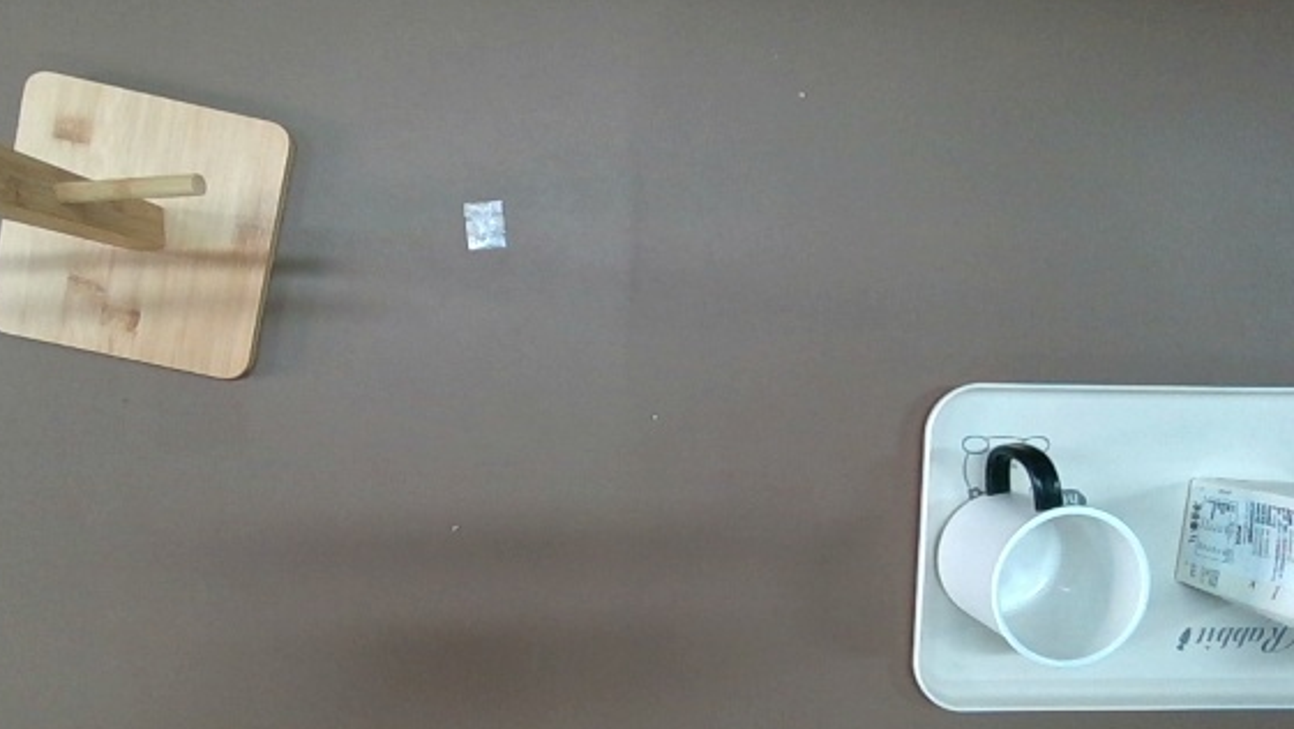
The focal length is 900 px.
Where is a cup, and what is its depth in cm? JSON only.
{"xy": [1066, 577], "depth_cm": 57.5}
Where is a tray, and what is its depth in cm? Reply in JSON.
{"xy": [1110, 430], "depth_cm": 59.3}
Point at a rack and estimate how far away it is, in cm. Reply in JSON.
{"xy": [141, 257], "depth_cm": 54.9}
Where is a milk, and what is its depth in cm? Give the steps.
Pixel: (1239, 545)
Edge pixels: (1233, 602), (1239, 480)
Size in the image = sqrt((1239 - 1233)**2 + (602 - 480)**2) = 122 px
Actual size ~ 7.7 cm
Distance = focal length * actual size / size in the image = 900 * 7.7 / 122 = 56.8 cm
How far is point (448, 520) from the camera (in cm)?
57.7
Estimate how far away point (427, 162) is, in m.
0.56
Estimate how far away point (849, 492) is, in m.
0.59
